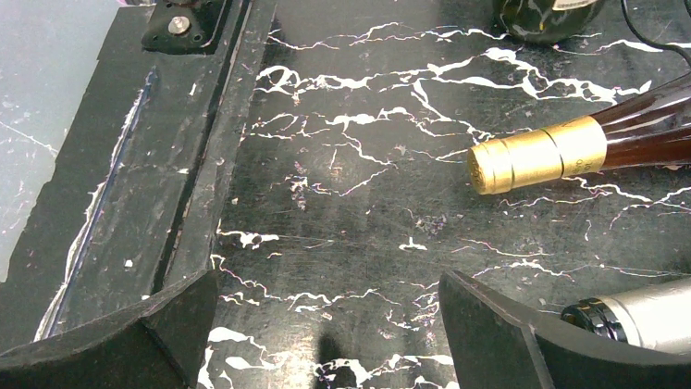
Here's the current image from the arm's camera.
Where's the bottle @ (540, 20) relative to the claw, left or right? right
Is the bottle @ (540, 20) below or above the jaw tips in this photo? above
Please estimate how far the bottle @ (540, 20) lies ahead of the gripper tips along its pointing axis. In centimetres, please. 20.0 cm
